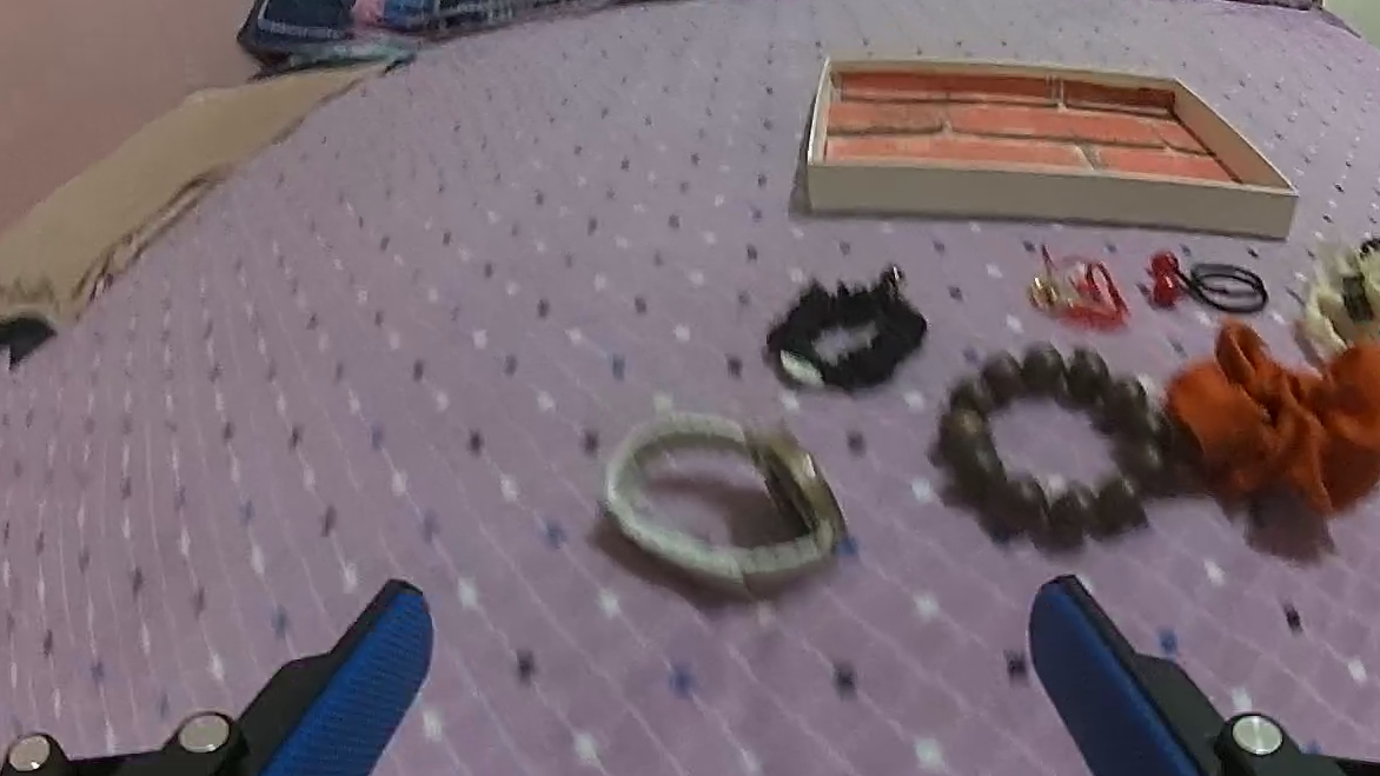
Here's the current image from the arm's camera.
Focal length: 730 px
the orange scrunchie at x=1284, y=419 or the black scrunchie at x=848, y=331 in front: the orange scrunchie
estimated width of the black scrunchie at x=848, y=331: 7.5 centimeters
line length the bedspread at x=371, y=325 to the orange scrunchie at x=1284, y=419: 45.7 centimeters
